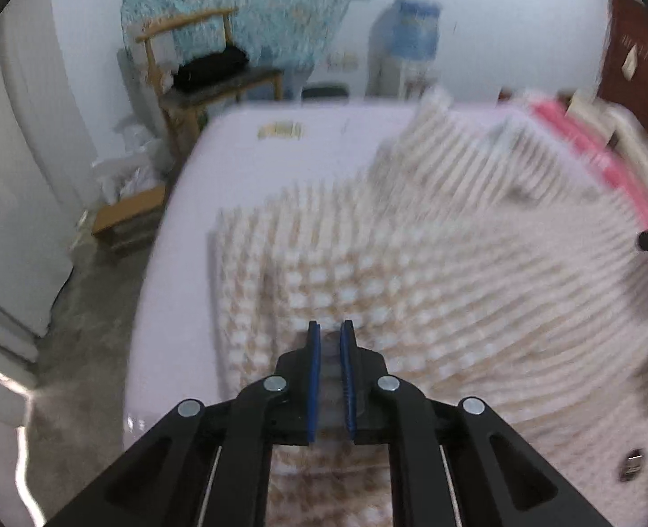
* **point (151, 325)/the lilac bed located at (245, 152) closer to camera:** point (151, 325)
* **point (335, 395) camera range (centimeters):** 10.7
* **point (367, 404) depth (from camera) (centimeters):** 7.3
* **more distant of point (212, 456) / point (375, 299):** point (375, 299)
